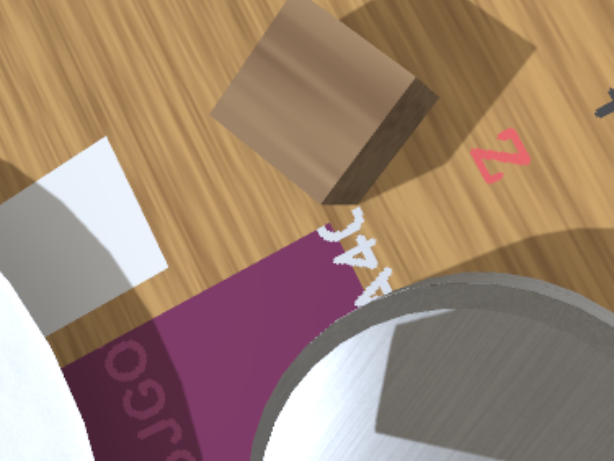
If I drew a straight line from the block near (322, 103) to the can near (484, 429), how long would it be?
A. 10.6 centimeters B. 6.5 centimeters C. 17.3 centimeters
B.
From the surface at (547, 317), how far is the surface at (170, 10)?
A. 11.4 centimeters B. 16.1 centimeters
A.
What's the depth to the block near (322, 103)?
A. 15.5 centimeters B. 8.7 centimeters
A.
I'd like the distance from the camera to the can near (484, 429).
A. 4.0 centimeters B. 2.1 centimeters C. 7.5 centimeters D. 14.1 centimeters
D.
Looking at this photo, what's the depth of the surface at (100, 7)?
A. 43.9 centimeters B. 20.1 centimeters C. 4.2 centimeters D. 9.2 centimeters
B.
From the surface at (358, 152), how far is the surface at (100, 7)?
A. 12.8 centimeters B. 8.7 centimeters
B.
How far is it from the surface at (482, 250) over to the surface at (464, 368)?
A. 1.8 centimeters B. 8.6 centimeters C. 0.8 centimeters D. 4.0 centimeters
D.
